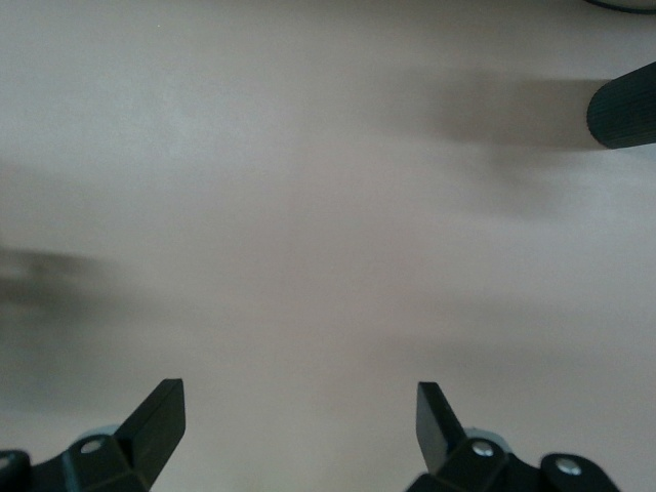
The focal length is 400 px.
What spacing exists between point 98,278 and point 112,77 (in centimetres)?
29.6

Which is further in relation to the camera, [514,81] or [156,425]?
[514,81]

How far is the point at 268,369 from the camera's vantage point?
0.615m

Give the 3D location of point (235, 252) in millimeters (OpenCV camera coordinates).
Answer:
(-142, 8, 591)

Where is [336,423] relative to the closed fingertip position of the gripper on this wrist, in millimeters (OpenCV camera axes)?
(20, 219, 461)

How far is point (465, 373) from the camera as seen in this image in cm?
60.7

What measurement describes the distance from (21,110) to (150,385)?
0.452 m

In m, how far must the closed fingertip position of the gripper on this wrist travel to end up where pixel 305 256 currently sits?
0.428

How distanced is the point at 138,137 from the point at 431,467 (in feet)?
1.924

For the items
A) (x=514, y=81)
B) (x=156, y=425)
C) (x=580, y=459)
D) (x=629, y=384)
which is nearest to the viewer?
(x=580, y=459)

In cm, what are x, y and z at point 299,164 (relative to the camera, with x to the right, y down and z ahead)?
(-4.4, -11.9, 57.0)

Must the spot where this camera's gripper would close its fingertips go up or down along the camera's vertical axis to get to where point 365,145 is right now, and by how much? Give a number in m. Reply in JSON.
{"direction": "up", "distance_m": 0.205}

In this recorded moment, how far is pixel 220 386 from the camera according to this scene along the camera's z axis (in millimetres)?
622

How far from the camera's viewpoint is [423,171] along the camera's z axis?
1.859 feet

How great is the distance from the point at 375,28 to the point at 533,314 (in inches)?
18.57

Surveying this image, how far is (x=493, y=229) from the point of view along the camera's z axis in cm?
57.6

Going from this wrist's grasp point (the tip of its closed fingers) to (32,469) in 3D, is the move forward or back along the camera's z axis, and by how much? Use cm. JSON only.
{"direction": "back", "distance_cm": 6.1}

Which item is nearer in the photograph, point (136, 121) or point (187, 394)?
point (136, 121)

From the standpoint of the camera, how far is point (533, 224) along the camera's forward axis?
0.573m

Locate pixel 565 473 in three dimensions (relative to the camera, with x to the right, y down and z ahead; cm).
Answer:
(5.6, 5.4, 9.4)

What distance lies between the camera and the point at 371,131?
56.1 centimetres

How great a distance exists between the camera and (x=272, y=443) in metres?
0.633

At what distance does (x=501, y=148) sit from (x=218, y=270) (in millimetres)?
447

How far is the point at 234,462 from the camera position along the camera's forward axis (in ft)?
2.100

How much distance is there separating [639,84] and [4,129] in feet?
2.727

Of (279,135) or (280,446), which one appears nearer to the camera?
(279,135)

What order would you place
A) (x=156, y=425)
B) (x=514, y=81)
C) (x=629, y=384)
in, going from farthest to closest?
(x=629, y=384) → (x=514, y=81) → (x=156, y=425)
